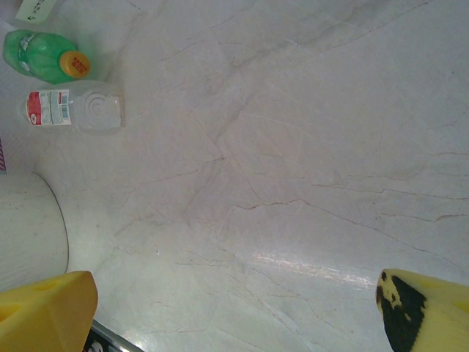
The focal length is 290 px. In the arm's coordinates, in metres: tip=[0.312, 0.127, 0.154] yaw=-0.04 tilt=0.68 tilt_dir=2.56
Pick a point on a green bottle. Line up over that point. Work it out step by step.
Green bottle: at (46, 56)
Where the gripper would land: (347, 202)
Offset right in the image ~ -0.338 m
Offset up in the image ~ 0.151 m
Image right, in the arm's axes = (cos(yaw), sin(yaw)) = (cos(-0.04), sin(-0.04)) = (0.999, -0.040)
Image up, in the arm's axes = (-sin(yaw), cos(yaw)) = (0.040, 0.999)
Move = offset right * image right + offset up * image up = -0.338 * (0.999, -0.040) + 0.151 * (0.040, 0.999) = (-0.332, 0.164) m
New position = tip + move = (0.312, 0.127) + (-0.332, 0.164) = (-0.020, 0.291) m
Length of the move = sqrt((-0.332)**2 + 0.164**2) = 0.370 m
Lined up before the move (within 0.02 m)? 0.370 >= 0.02, so no
